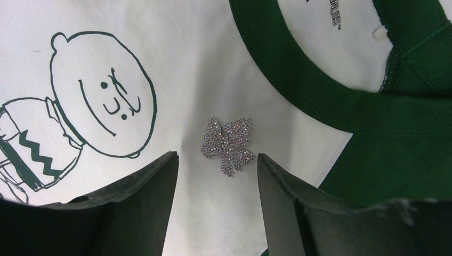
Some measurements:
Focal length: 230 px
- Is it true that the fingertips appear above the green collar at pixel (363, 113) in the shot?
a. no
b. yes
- a. no
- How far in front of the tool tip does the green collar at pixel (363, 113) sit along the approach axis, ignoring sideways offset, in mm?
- 12 millimeters.
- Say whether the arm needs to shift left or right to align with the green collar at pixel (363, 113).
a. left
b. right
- b. right
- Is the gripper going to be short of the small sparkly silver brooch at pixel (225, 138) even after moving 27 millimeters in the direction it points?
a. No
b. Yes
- a. No
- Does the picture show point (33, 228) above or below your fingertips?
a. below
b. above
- a. below
